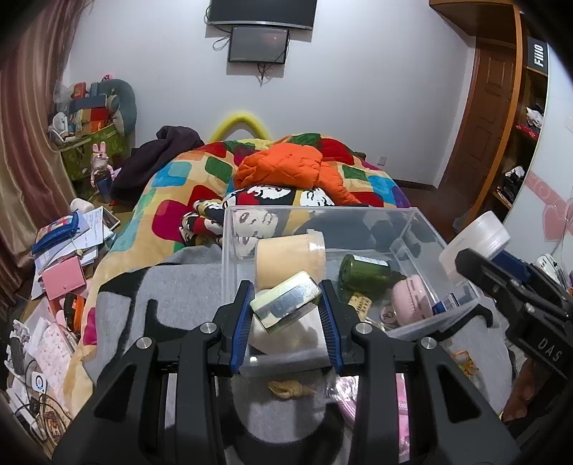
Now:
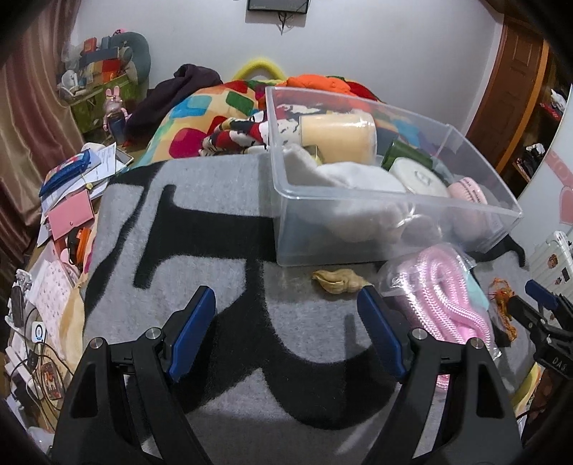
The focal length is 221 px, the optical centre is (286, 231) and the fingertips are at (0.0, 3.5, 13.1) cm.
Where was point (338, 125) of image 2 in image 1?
[290, 250]
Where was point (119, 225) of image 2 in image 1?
[116, 336]
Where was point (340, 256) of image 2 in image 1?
[289, 367]
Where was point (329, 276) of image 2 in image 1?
[279, 386]
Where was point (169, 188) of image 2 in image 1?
[152, 303]
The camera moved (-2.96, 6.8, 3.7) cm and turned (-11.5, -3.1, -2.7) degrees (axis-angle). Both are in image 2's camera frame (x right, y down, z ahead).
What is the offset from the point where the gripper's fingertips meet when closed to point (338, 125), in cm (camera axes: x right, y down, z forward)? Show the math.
Match in image 1: (290, 250)
Lens distortion: too large to triangulate
Depth by eye: about 16.7 cm
Right of the camera: about 4.3 cm
Down from the camera: about -8.9 cm
From the fingertips = (right, down, depth) - fingertips = (4.3, -8.9, 16.7) - (0.0, 3.5, 13.1) = (4.3, -12.4, 3.6) cm
If I closed now, would that point be between the fingertips? no
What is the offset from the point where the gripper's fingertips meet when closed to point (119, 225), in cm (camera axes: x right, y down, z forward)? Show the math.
Match in image 1: (116, 336)
Lens distortion: too large to triangulate
Depth by eye: about 14.2 cm
Right of the camera: about -13.7 cm
Down from the camera: about -0.4 cm
From the fingertips = (right, down, depth) - fingertips = (-13.7, -0.4, 14.2) - (0.0, 3.5, 13.1) = (-13.7, -3.9, 1.1) cm
If I closed now, would that point be between the fingertips? no
